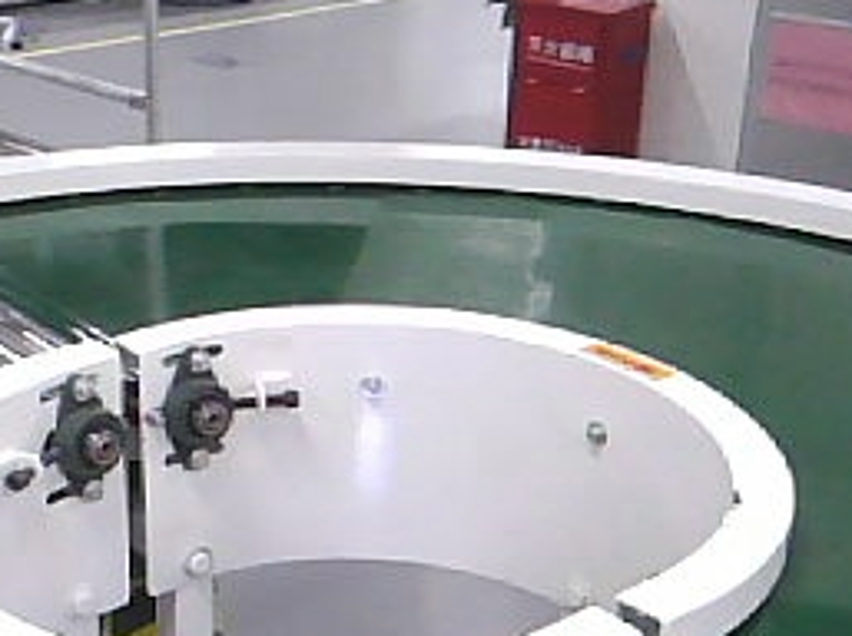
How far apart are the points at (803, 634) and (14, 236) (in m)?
1.05
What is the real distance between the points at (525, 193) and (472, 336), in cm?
52.6
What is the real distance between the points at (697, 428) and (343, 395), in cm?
32.5
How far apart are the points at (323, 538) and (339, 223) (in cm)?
55.5
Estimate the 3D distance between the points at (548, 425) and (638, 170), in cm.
56.2
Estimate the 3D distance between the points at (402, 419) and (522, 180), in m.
0.53
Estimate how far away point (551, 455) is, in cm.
134.5
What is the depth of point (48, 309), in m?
1.53
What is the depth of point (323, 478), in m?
1.42
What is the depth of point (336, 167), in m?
1.85
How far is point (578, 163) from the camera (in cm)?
179.5
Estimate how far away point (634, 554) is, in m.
1.30
